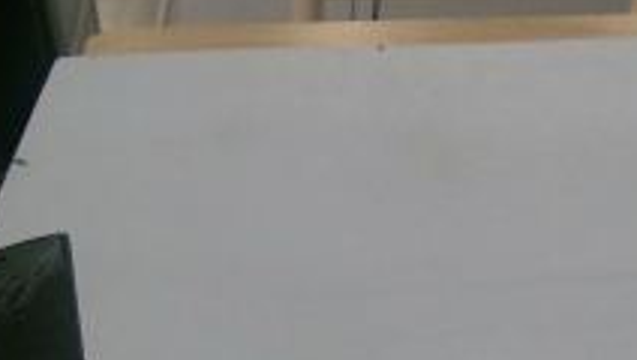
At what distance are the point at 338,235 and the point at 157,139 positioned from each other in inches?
4.45

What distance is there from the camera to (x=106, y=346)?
0.679 feet

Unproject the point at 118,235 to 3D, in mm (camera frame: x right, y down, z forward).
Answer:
(-79, 22, 256)

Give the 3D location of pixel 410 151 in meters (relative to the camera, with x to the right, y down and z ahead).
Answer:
(0.044, -0.013, 0.320)

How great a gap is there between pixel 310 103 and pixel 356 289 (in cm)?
14.9

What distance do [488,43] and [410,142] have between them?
15.2 cm

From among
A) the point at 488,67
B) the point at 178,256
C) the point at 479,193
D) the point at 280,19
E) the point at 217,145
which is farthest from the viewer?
the point at 280,19

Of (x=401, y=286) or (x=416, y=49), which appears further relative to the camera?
(x=416, y=49)

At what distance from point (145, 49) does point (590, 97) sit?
289 millimetres

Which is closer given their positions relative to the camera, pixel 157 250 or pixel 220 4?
pixel 157 250

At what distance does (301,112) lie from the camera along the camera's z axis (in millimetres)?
349

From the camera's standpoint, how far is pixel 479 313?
0.744 feet

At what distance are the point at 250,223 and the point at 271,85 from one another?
13.1cm

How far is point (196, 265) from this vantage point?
0.796ft

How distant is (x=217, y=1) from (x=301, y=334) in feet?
8.325

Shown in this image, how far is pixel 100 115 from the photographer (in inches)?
13.34

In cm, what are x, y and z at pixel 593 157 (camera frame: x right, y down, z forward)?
(13.3, -1.0, 32.1)

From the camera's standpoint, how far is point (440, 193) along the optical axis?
290 mm

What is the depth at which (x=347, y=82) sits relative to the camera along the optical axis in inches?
15.12

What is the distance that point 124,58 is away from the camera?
0.400 metres

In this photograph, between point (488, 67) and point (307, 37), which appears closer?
point (488, 67)

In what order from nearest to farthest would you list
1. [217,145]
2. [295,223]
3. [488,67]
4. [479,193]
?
[295,223] → [479,193] → [217,145] → [488,67]

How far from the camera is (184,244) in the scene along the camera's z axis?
0.253 metres
